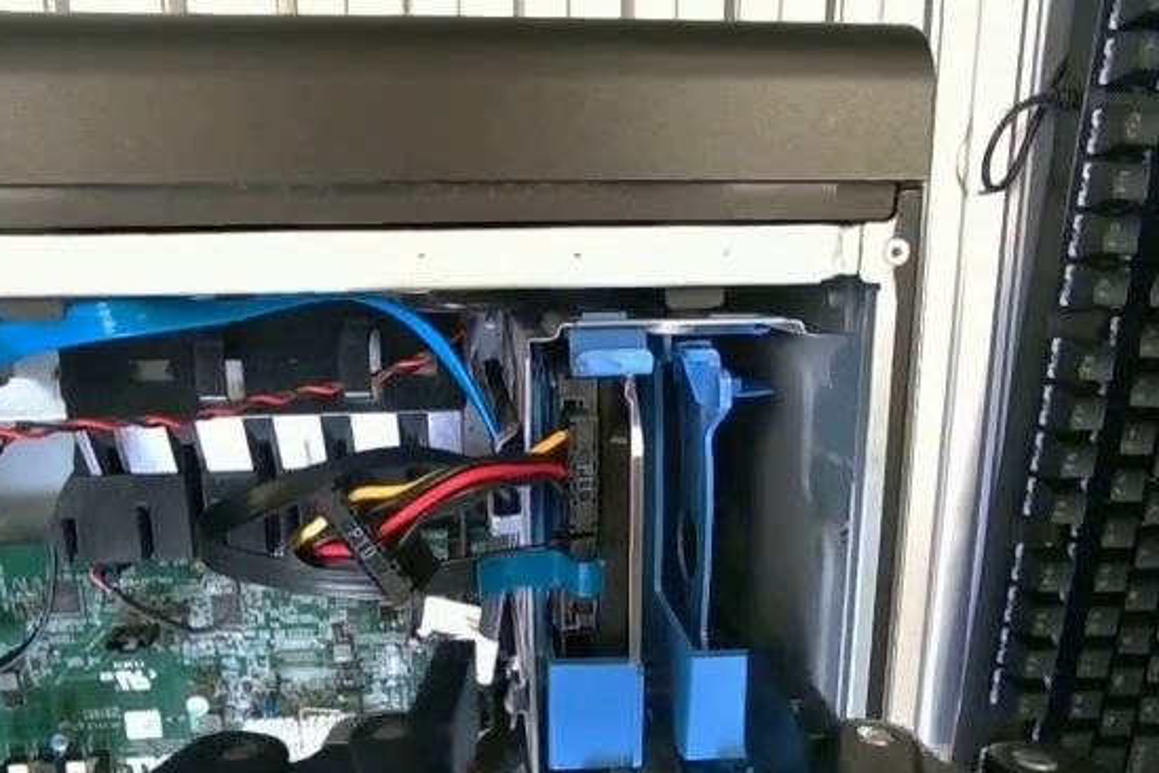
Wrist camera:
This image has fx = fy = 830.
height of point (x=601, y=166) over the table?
17.6 centimeters.

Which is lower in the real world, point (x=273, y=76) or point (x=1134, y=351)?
Point (x=1134, y=351).

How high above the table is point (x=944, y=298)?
0.0 centimeters.

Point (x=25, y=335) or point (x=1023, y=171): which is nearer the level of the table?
Point (x=1023, y=171).

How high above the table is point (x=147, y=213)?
17.5 centimeters.

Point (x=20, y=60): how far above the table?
17.4 centimeters.

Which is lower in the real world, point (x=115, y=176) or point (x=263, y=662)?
Point (x=263, y=662).

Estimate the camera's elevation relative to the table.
33.1 centimeters.

